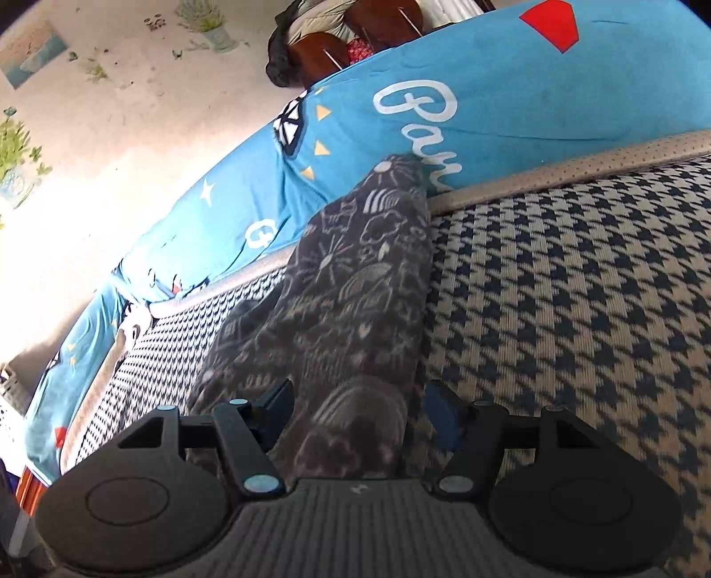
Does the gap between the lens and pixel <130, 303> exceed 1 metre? no
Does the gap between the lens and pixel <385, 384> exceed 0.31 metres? no
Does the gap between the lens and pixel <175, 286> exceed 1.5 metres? no
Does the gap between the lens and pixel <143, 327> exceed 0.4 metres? yes
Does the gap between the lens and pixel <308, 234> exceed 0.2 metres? yes
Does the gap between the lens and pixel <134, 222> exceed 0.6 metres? yes
